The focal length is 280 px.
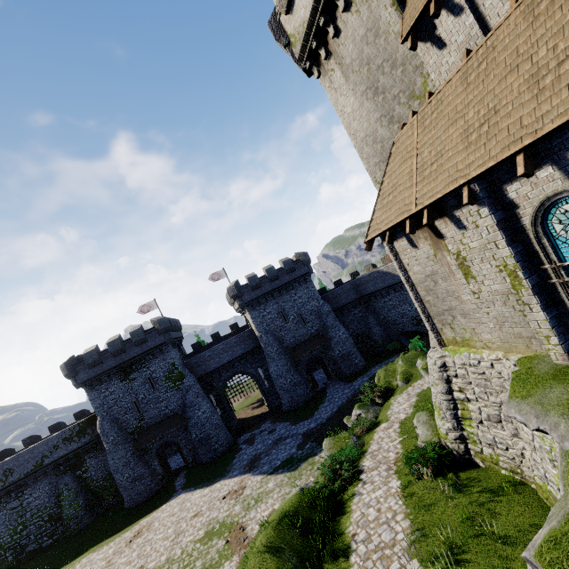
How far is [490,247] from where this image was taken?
8531 mm

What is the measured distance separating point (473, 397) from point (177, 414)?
31.0 meters

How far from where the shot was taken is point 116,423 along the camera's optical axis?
3147cm

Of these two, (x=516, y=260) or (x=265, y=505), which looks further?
(x=265, y=505)

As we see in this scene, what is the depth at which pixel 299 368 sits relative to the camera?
36.8 m

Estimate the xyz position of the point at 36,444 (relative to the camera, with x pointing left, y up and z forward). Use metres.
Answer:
(27.78, -18.01, 31.92)

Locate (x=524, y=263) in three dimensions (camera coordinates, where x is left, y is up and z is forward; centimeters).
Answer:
(-643, 56, 764)

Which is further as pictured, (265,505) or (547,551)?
(265,505)

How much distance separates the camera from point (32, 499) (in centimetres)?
3152

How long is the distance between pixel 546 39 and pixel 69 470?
1897 inches

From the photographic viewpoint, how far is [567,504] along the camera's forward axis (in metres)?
5.02

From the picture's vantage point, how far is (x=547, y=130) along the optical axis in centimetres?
577

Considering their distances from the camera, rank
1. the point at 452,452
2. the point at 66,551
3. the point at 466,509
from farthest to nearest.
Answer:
the point at 66,551 → the point at 452,452 → the point at 466,509

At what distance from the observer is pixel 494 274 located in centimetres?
877

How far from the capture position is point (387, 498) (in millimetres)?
11852

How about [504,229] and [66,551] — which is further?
[66,551]

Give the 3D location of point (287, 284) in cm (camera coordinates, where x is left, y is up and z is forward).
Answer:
(-41, -6, 3769)

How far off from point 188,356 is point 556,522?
40.4m

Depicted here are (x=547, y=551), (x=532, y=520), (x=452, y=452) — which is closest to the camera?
(x=547, y=551)

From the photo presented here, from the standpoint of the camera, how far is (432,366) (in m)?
12.3

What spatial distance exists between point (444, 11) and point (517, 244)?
26.9ft

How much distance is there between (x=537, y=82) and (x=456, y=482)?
12952 millimetres

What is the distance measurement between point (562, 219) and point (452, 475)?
1025 centimetres
